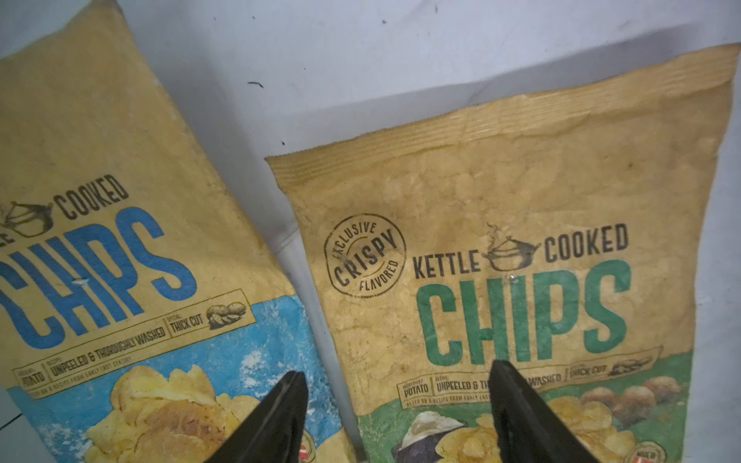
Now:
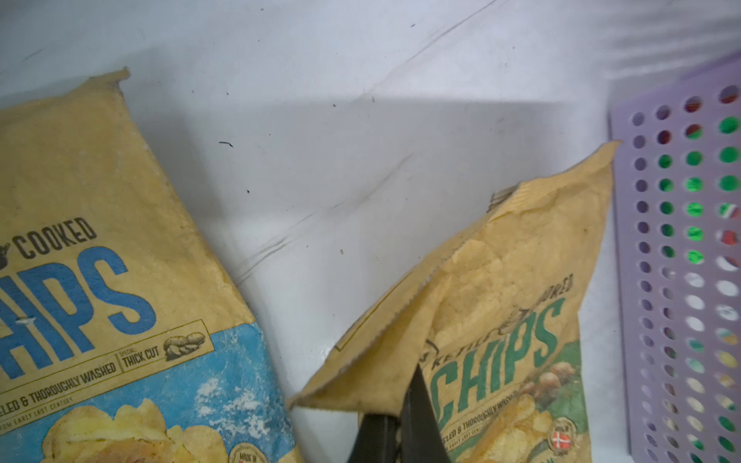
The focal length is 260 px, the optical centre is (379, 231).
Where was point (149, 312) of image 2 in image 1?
[189, 278]
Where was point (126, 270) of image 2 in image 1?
[162, 233]
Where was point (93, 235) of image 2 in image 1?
[125, 194]
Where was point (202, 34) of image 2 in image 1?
out of view
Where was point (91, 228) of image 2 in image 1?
[122, 186]
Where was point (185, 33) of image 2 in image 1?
out of view
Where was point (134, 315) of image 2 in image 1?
[176, 281]
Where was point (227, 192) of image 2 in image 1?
[260, 144]
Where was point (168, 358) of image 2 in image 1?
[212, 326]
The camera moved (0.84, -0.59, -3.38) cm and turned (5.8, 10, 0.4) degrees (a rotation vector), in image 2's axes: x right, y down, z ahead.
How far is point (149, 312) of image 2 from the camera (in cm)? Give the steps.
Match in image 1: (189, 278)
Lens distortion: small
Without the rotation = (189, 278) rotated by (-5.8, -10, -0.4) degrees = (102, 318)
Parallax in x = 102 - 149 = -47 px
Pixels from centre = 102 - 379 = -277 px
Depth = (focal length * move right - pixels from centre * move ahead) / parallax = (260 * 0.84 - (-277) * (-3.38)) / (-47) = (218.4 - 936.26) / (-47) = -717.86 / (-47) = 15.3 cm
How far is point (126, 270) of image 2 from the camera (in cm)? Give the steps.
Match in image 1: (162, 233)
Lens distortion: small
Without the rotation = (162, 233) rotated by (-5.8, -10, -0.4) degrees = (69, 264)
Parallax in x = 69 - 126 = -57 px
Pixels from centre = 69 - 379 = -310 px
Depth = (focal length * move right - pixels from centre * move ahead) / parallax = (260 * 0.84 - (-310) * (-3.38)) / (-57) = (218.4 - 1047.8) / (-57) = -829.4 / (-57) = 14.6 cm
